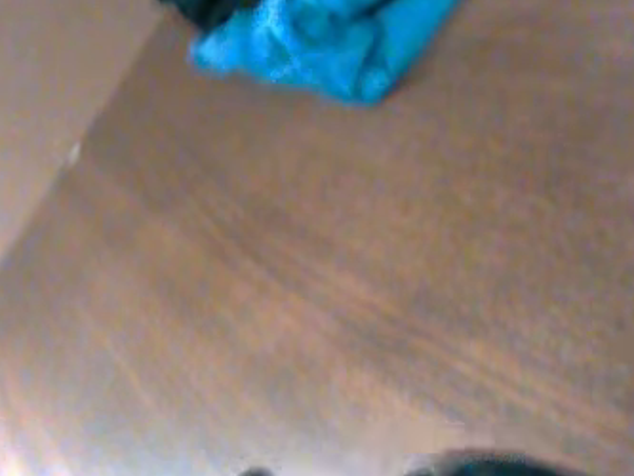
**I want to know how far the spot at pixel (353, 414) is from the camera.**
28 centimetres

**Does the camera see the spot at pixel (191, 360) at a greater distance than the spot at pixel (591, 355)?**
yes

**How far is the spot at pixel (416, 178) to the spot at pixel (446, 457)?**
15 centimetres

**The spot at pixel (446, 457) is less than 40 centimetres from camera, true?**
yes

